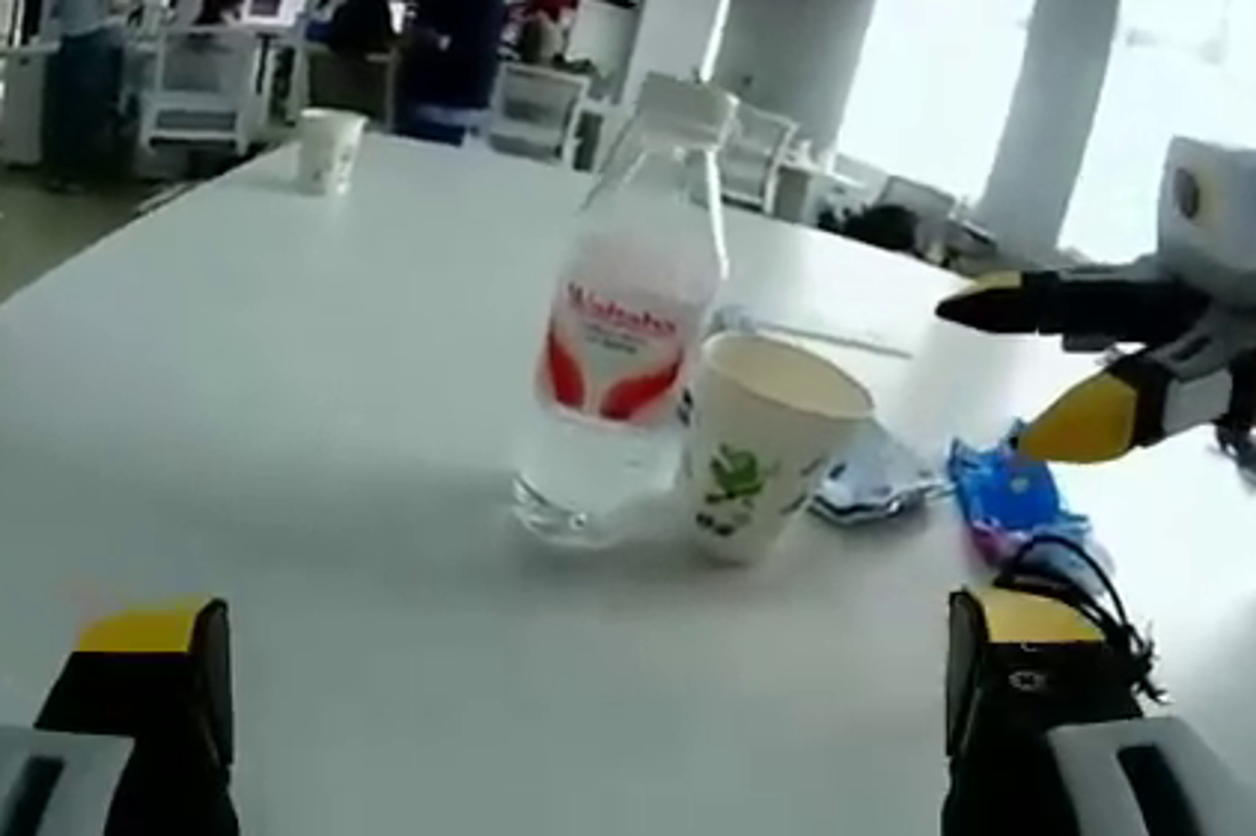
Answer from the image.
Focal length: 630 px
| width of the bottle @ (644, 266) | 49 millimetres |
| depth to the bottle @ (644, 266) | 194 millimetres |
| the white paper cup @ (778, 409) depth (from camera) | 216 millimetres |
